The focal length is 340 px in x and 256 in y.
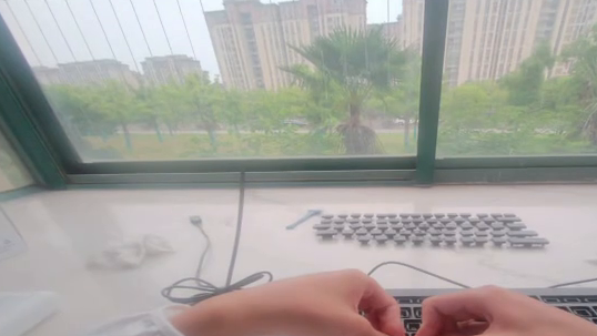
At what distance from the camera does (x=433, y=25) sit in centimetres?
69.6

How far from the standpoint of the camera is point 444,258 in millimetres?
385

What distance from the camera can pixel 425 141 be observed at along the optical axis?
0.74 m

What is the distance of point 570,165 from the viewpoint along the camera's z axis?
0.71 meters

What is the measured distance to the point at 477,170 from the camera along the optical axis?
0.74 m

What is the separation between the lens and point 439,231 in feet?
1.53

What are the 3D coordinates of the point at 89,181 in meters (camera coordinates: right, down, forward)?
(-0.561, 0.064, 1.100)

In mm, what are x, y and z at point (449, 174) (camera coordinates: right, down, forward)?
(329, 9, 747)

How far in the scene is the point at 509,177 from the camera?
0.73 meters

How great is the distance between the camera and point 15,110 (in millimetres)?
995

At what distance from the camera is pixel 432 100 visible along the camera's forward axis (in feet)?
2.34
